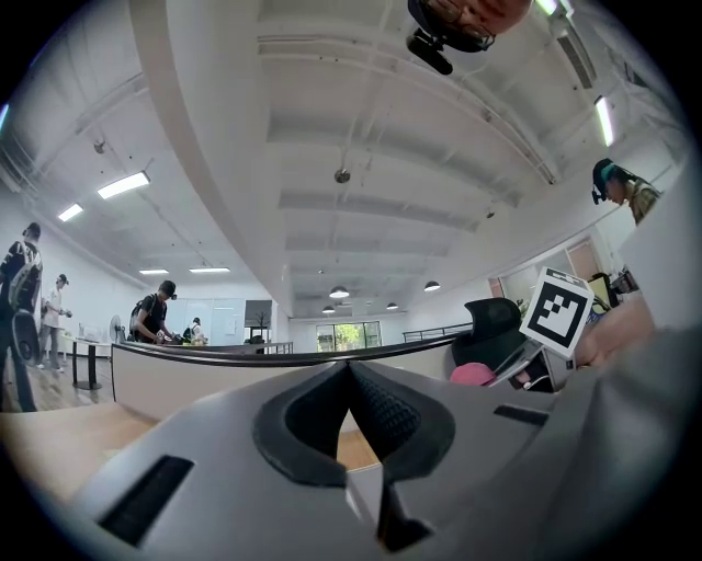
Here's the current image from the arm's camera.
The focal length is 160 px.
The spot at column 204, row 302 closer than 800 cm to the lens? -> yep
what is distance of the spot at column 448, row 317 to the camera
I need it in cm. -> It's about 495.9 cm away.
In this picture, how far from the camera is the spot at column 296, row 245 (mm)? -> The depth is 4310 mm.
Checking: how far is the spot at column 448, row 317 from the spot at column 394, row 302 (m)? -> It's about 2.188 m.
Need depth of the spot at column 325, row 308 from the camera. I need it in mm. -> Estimated at 6328 mm.
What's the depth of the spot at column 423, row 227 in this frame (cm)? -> Depth: 409.0 cm.
